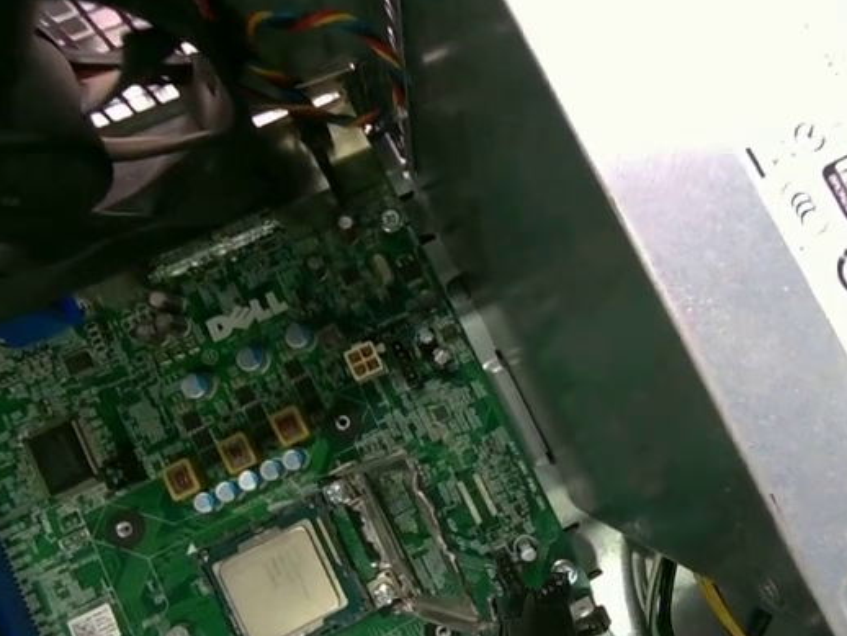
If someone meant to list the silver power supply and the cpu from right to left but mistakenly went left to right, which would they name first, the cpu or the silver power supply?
The cpu
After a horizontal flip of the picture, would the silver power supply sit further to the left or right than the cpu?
Left
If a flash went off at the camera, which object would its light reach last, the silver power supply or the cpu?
The cpu
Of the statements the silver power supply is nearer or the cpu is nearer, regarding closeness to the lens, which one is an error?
The cpu is nearer
